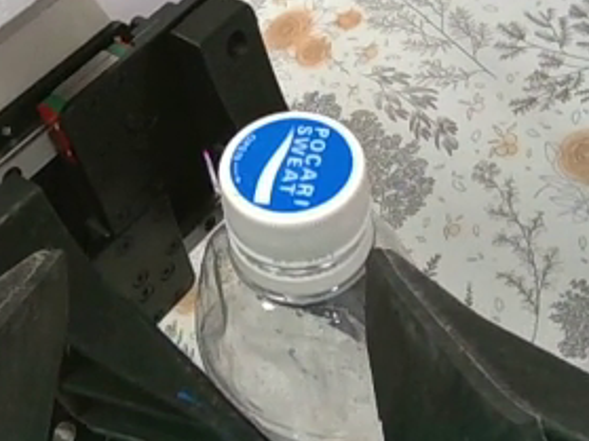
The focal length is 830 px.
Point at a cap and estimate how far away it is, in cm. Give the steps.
Position in the image: (294, 184)
Opposite edges: (285, 112), (308, 296)
Apparent size = √((308 − 285)² + (296 − 112)²) = 185 px
Real size ≈ 3.8 cm
Depth = focal length × real size / apparent size = 830 × 3.8 / 185 = 17.0 cm
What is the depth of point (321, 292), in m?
0.170
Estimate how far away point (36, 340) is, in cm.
12.3
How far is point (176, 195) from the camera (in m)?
0.252
